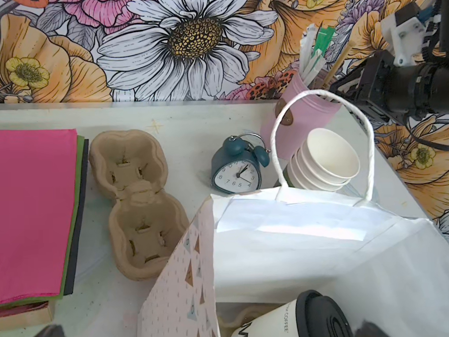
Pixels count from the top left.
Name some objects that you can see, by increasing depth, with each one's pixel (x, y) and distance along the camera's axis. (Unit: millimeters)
1. cardboard cup holder: [146, 224]; 431 mm
2. teal alarm clock: [235, 166]; 495 mm
3. pink pencil holder: [310, 112]; 547 mm

